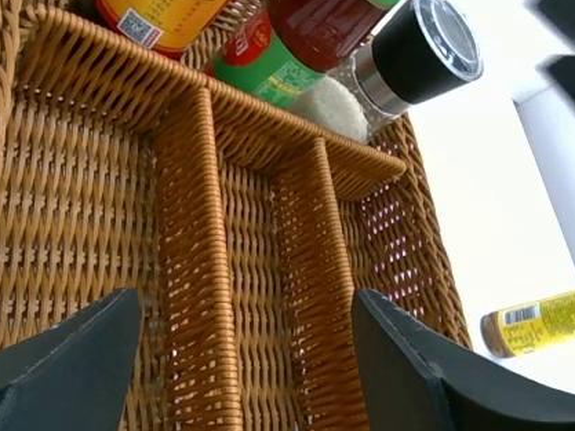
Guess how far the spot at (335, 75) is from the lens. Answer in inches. Around 13.6 in.
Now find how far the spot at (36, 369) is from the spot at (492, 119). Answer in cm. Just about 75.0 cm.
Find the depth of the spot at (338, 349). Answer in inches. About 11.2 in from the camera.
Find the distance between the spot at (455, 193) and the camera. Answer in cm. Roughly 57.1 cm.
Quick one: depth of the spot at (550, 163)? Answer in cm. I'd estimate 85.4 cm.
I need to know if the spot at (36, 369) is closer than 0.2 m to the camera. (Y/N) Y.
